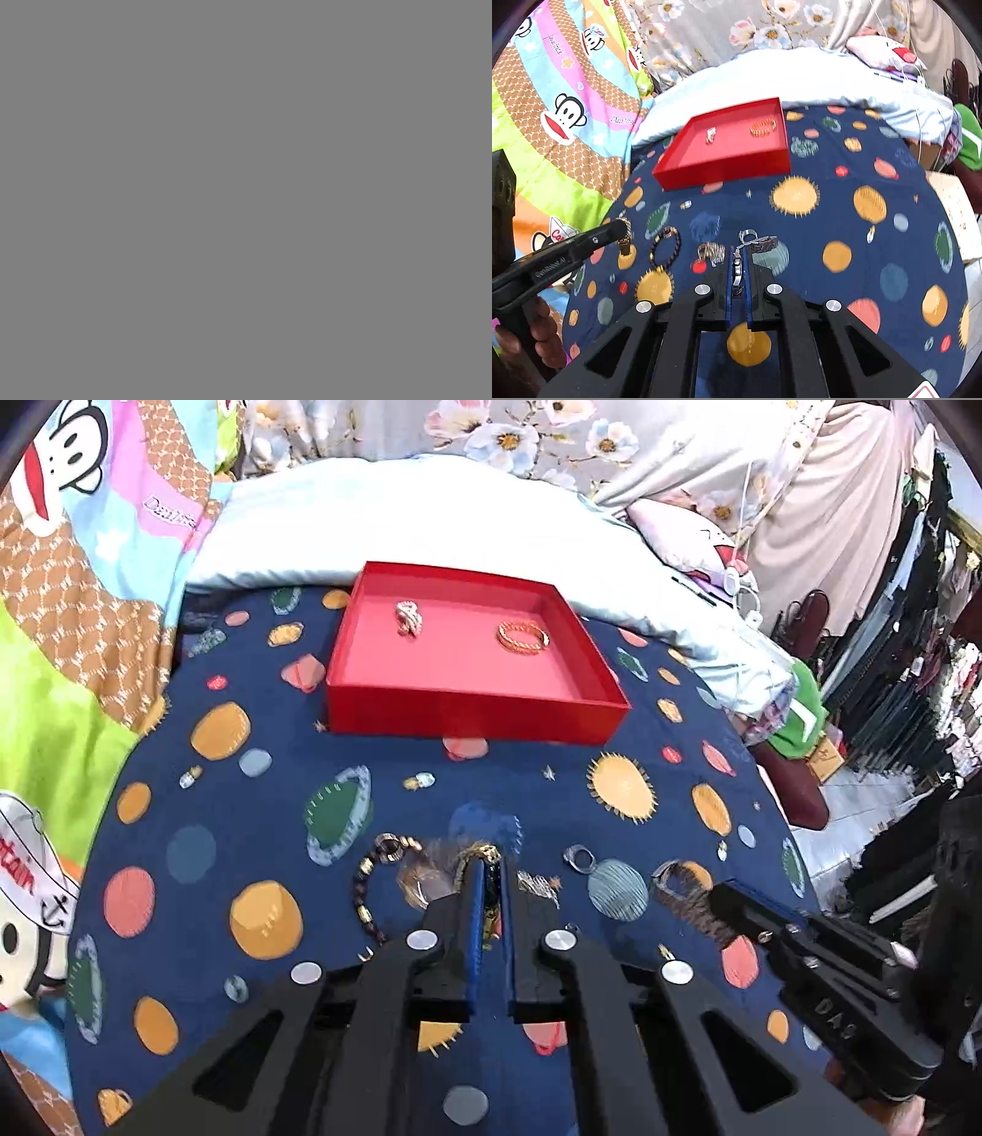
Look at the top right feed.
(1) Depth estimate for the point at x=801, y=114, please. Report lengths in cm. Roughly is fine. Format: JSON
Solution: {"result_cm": 40}
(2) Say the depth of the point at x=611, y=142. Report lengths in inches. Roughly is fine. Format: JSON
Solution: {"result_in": 21}
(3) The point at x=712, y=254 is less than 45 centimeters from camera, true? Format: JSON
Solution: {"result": true}
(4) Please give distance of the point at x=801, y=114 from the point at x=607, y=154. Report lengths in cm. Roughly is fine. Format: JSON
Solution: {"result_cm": 59}
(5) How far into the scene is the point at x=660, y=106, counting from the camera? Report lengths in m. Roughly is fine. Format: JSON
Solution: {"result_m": 0.73}
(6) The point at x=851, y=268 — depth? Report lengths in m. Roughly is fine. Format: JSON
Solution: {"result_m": 0.17}
